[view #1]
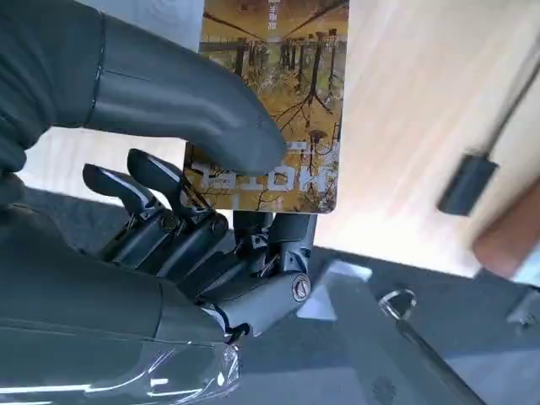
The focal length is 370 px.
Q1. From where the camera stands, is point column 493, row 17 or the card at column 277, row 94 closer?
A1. The card at column 277, row 94.

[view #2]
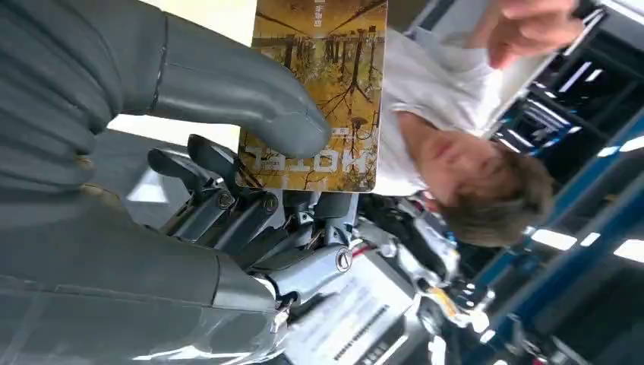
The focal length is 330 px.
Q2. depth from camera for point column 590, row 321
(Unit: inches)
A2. 112.4 inches.

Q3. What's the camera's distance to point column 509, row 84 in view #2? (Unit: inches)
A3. 102.4 inches.

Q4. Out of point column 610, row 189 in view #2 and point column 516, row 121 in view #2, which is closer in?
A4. Point column 610, row 189 in view #2.

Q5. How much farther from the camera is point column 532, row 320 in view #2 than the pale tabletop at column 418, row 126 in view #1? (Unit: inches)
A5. 118.8 inches.

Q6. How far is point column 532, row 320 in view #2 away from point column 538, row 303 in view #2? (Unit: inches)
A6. 7.7 inches.

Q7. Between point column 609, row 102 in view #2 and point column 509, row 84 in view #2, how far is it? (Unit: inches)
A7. 142.0 inches.

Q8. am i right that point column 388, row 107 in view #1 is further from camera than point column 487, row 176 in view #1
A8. No.

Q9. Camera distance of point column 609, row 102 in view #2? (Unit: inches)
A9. 191.0 inches.

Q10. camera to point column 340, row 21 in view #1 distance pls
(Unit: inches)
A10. 4.9 inches.

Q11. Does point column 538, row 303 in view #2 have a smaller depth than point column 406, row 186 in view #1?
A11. No.

